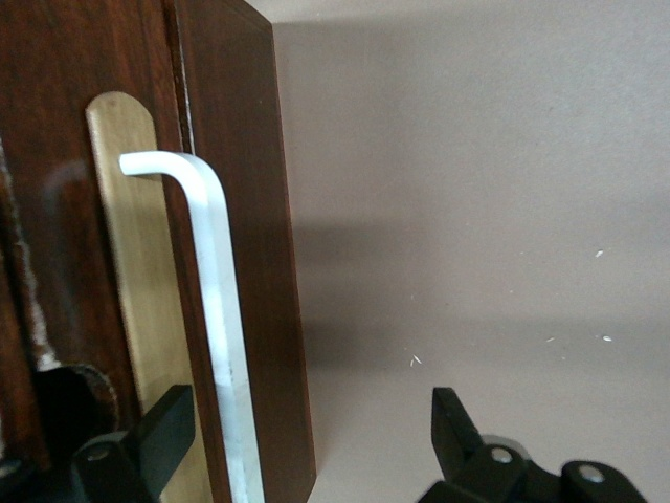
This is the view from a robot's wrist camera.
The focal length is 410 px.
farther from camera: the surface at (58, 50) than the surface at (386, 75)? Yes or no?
no
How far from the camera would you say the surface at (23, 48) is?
~10.9 centimetres
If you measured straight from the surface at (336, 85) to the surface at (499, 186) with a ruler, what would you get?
~12.4 centimetres
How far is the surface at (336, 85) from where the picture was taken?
~26.8 centimetres
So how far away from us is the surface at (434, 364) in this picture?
~28.9 centimetres
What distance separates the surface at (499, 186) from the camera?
~25.4 centimetres
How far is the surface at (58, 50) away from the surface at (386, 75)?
~18.8 centimetres
